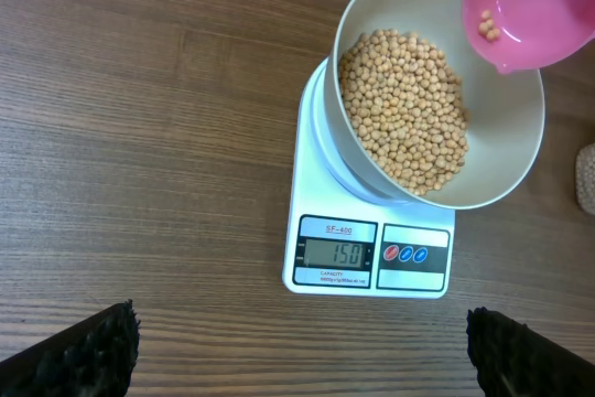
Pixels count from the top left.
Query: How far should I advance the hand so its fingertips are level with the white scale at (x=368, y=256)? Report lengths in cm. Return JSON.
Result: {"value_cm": 17.5}
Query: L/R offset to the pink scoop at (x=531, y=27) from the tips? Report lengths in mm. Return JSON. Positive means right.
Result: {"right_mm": 124}
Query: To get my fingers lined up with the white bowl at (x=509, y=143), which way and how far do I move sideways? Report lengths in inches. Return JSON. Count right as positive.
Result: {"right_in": 6.0}
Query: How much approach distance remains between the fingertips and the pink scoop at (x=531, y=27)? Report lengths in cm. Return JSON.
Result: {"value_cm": 15.2}
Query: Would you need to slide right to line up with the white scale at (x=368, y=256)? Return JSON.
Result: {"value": true}
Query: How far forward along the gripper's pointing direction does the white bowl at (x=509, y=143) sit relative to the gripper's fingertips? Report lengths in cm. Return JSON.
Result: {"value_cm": 19.3}
